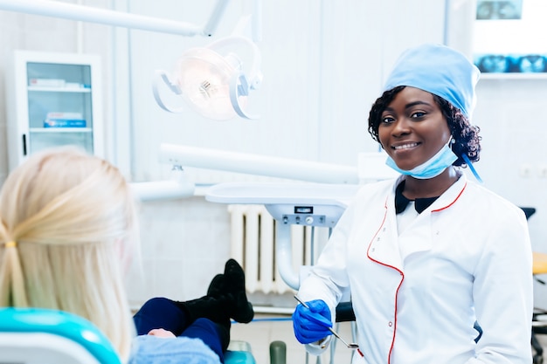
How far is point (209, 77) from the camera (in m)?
1.051
